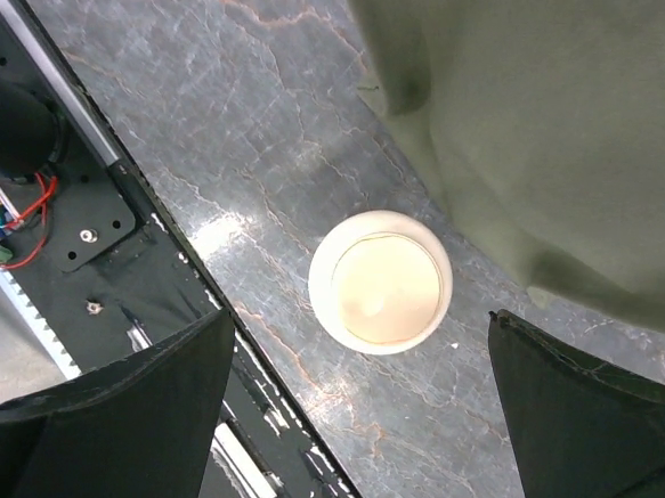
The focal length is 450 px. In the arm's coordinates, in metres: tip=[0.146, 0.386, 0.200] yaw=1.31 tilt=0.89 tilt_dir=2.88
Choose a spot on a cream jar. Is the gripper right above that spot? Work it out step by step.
Cream jar: at (380, 282)
Spot straight below the gripper: (359, 316)
Gap right in the image: about 0.008 m
Gap up in the image: about 0.014 m
Image right, in the arm's axes = (cos(yaw), sin(yaw)) = (cos(1.31), sin(1.31)) = (0.258, 0.966)
Image up, in the arm's axes = (-sin(yaw), cos(yaw)) = (-0.966, 0.258)
Move = gap right * image right + gap up * image up = 0.008 * (0.258, 0.966) + 0.014 * (-0.966, 0.258) = (-0.011, 0.011) m
New position = tip + move = (0.146, 0.386) + (-0.011, 0.011) = (0.135, 0.397) m
Distance to move = sqrt((-0.011)^2 + 0.011^2) = 0.016 m
Lined up (within 0.02 m)? 0.016 < 0.02, so yes
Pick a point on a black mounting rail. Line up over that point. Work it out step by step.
Black mounting rail: at (103, 239)
Spot straight below the gripper: (359, 316)
Gap right in the image: about -0.189 m
Gap up in the image: about 0.044 m
Image right, in the arm's axes = (cos(yaw), sin(yaw)) = (cos(1.31), sin(1.31)) = (0.258, 0.966)
Image up, in the arm's axes = (-sin(yaw), cos(yaw)) = (-0.966, 0.258)
Move = gap right * image right + gap up * image up = -0.189 * (0.258, 0.966) + 0.044 * (-0.966, 0.258) = (-0.091, -0.171) m
New position = tip + move = (0.146, 0.386) + (-0.091, -0.171) = (0.055, 0.215) m
Distance to move = sqrt((-0.091)^2 + (-0.171)^2) = 0.194 m
Lined up before moving (within 0.02 m)? 0.194 >= 0.02, so no
